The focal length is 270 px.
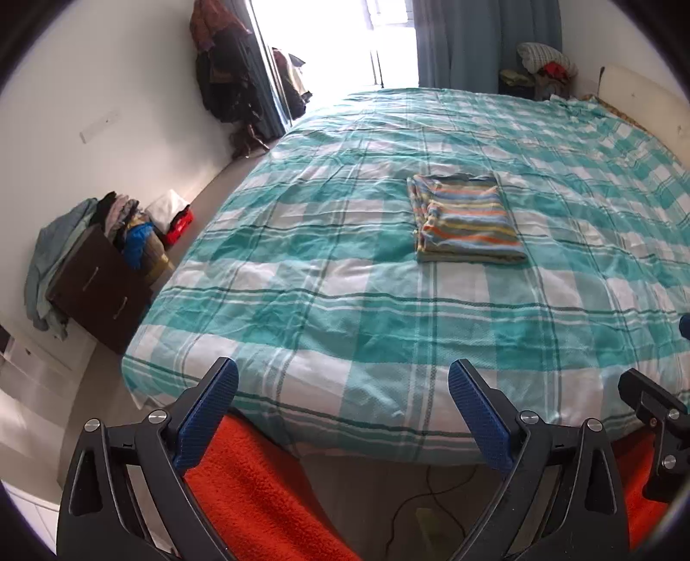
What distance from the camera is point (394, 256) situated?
40.9cm

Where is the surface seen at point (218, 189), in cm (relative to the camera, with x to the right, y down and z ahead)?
(-98.5, -77.3, 187.7)

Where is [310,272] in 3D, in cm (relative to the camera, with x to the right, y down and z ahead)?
(-5.0, -2.2, 42.3)

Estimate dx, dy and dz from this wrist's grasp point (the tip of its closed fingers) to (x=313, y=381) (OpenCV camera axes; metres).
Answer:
(-0.032, 0.074, 0.159)

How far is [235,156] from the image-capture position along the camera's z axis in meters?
2.294

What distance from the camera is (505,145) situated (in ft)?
2.133

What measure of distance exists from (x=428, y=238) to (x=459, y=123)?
752 mm

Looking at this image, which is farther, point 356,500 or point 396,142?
point 396,142

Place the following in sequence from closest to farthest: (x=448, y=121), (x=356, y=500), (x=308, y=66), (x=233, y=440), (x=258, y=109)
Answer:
(x=233, y=440) → (x=356, y=500) → (x=448, y=121) → (x=258, y=109) → (x=308, y=66)

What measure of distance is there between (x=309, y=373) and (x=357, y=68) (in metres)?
3.290

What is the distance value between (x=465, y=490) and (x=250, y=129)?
282.4 centimetres

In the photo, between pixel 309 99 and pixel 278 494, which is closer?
pixel 278 494

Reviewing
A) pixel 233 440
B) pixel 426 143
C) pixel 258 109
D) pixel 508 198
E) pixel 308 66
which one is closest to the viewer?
pixel 233 440

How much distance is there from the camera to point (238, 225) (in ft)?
1.847

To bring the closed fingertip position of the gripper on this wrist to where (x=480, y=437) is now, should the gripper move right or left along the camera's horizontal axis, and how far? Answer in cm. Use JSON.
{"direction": "right", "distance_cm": 5.4}

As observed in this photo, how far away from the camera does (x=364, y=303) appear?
35.8 cm

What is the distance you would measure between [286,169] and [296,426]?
65.8cm

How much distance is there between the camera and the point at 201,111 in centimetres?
173.9

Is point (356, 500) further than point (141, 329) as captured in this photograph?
Yes

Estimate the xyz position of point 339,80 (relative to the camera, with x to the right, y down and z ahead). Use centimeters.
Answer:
(-2.4, -247.2, 250.5)

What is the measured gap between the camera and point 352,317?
1.138 ft

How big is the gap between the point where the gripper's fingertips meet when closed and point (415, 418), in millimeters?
178

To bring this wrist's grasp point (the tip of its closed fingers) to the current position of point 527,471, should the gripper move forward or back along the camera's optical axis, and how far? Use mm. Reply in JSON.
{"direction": "back", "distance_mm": 86}

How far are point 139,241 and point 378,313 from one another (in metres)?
1.400

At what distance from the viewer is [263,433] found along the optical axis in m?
0.312

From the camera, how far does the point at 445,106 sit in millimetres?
971

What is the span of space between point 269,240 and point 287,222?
58 millimetres
